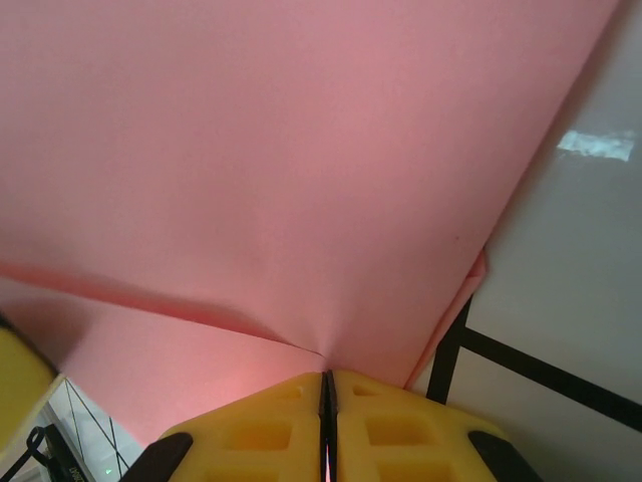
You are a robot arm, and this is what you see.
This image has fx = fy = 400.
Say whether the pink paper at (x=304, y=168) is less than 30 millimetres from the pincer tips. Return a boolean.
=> false
